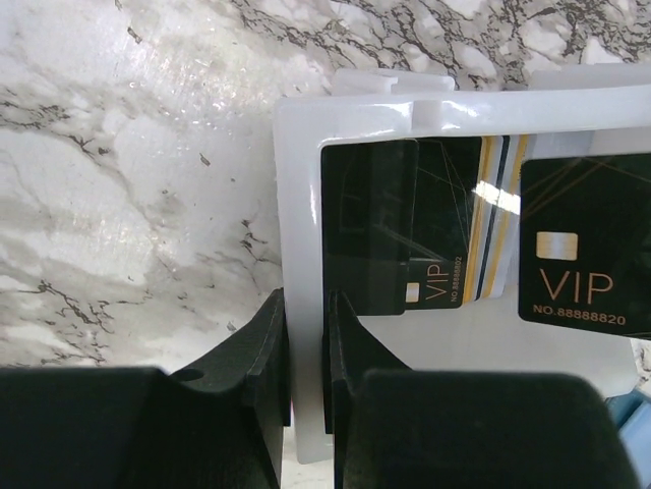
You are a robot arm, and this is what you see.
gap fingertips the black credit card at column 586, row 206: 3.8 inches
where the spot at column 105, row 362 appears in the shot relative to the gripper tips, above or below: below
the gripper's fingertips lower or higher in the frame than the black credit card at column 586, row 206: lower
